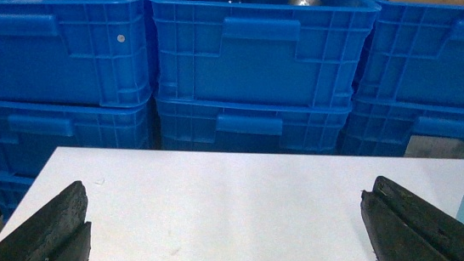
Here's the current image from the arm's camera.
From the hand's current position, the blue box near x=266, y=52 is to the right.
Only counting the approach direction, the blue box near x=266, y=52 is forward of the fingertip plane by 39 centimetres.
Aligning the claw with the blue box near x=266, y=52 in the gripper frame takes 9 centimetres right and 11 centimetres down.
